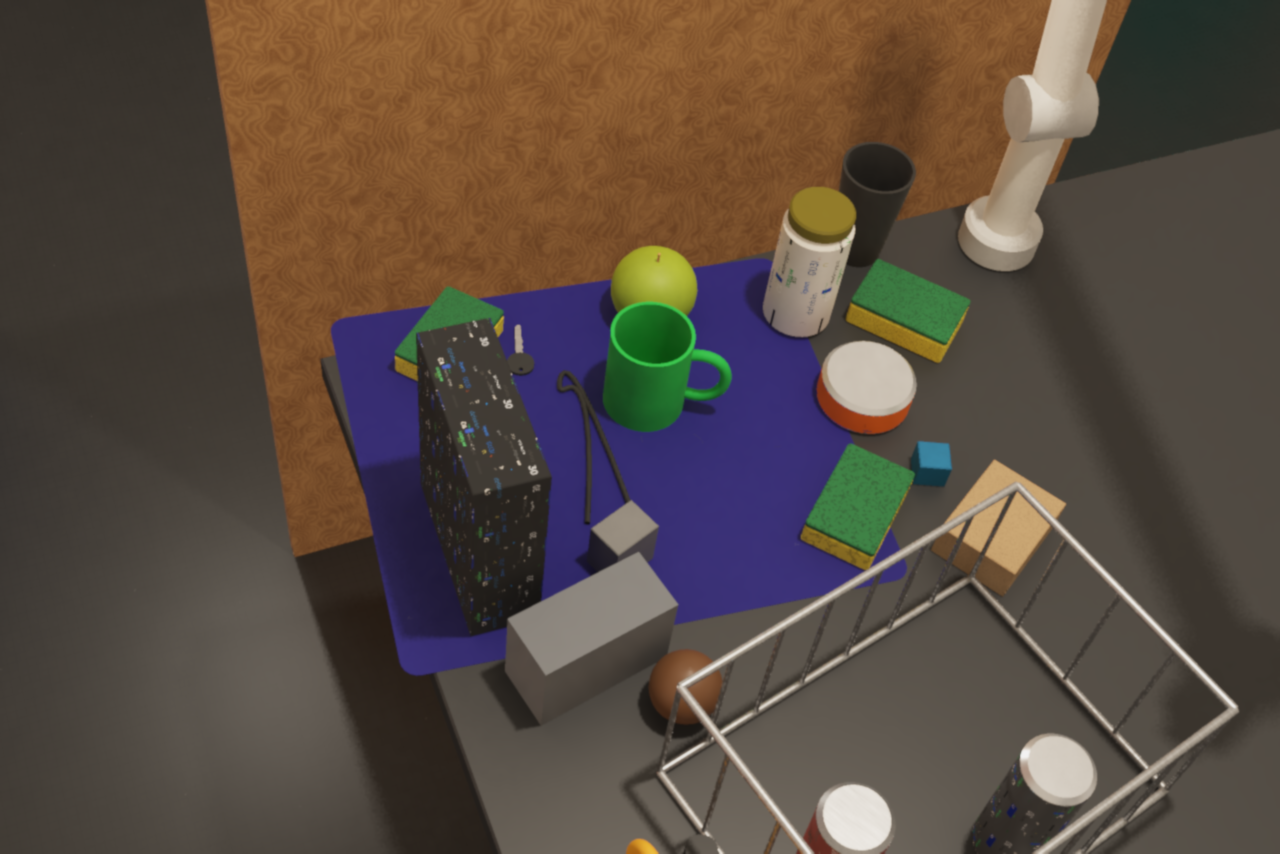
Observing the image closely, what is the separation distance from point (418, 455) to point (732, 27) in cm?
65.0

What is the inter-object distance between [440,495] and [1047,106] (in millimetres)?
634

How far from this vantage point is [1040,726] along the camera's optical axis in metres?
1.231

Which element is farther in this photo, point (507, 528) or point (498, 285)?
point (498, 285)

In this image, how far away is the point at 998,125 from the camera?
2.010m

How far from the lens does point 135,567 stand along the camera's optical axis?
212.9 cm

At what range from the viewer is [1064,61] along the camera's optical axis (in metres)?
1.350

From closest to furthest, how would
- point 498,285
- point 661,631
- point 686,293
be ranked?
point 661,631
point 686,293
point 498,285

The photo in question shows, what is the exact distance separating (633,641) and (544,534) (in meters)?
0.109

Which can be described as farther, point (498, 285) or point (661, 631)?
point (498, 285)

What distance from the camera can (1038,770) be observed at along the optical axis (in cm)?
105.9

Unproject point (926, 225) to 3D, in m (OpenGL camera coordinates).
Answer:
(0.286, 0.201, -1.557)

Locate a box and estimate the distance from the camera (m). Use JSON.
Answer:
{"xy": [481, 473], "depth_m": 1.084}

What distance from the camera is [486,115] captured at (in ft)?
5.424

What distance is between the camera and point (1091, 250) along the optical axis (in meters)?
1.558

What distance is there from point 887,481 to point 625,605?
0.938ft

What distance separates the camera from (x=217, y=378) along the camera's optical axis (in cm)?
233.5

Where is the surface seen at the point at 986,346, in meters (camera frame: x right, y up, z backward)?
(0.326, 0.076, -1.467)

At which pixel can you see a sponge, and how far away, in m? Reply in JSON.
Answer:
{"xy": [857, 506], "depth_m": 1.308}
